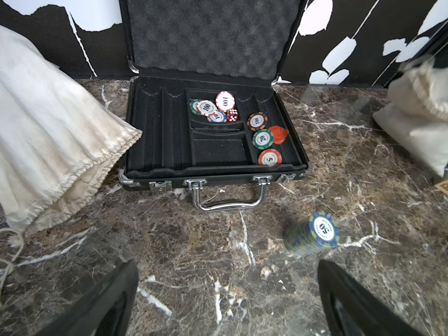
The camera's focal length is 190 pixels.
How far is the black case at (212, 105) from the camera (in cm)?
36.7
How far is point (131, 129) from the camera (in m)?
0.27
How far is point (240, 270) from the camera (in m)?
0.24
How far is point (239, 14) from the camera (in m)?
0.32
